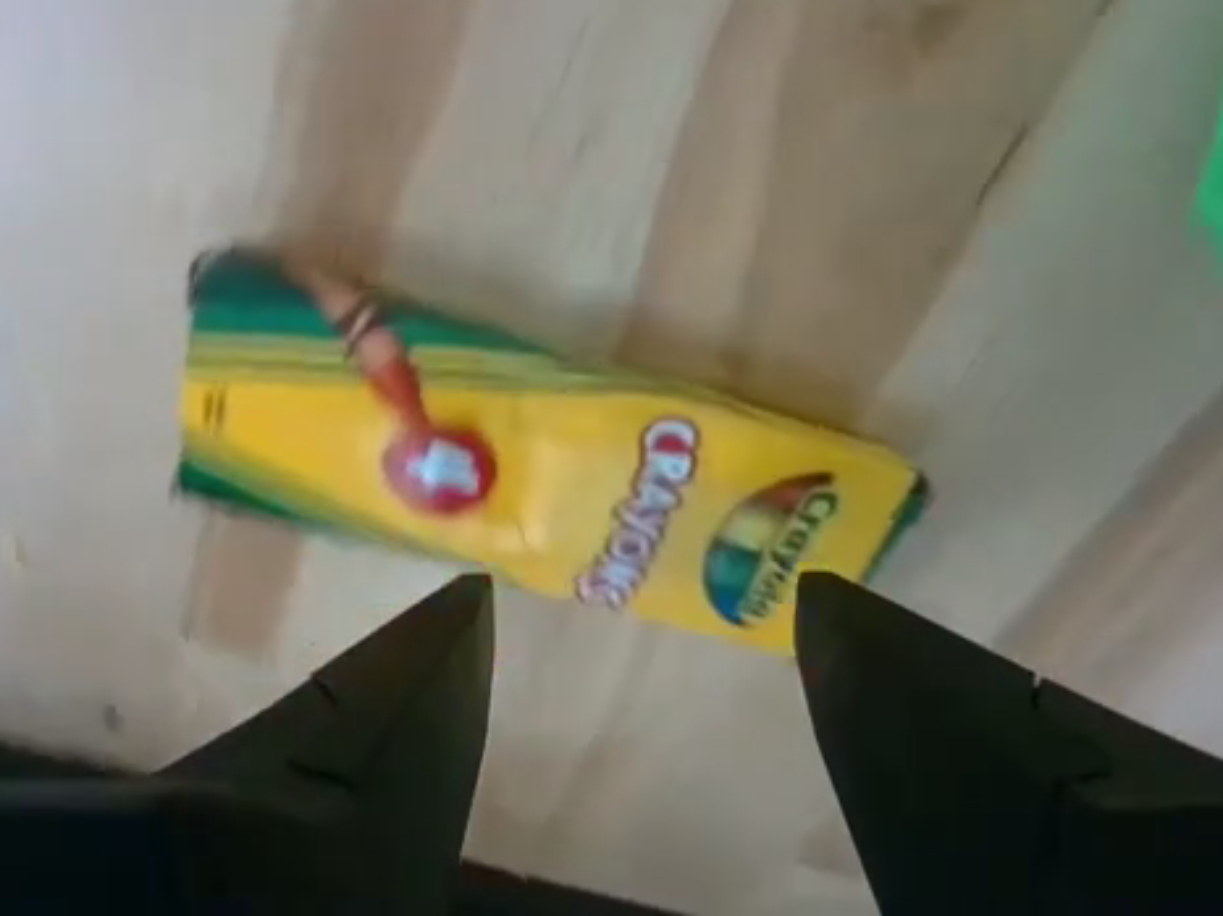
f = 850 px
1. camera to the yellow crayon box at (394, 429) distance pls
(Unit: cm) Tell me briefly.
In this image, the depth of the yellow crayon box at (394, 429) is roughly 10.8cm.
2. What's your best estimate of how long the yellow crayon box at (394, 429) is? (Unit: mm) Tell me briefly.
Judging from the image, the yellow crayon box at (394, 429) is about 96mm long.
